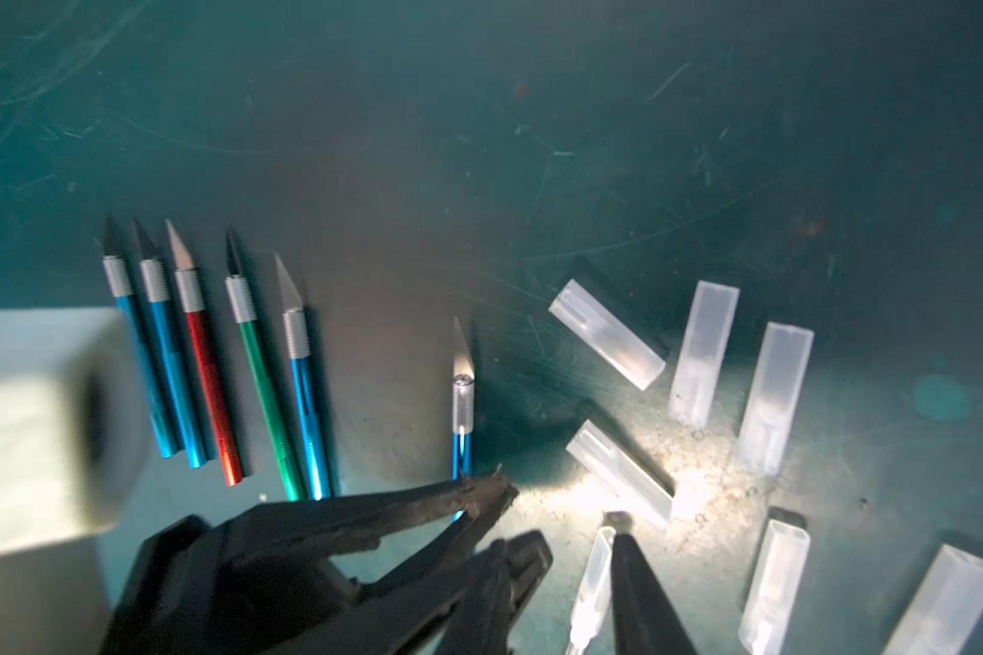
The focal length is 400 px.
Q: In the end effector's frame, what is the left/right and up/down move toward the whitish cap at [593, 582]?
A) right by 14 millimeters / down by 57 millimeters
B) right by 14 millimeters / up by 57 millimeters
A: A)
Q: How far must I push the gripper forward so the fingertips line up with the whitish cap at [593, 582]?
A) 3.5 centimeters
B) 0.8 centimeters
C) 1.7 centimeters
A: A)
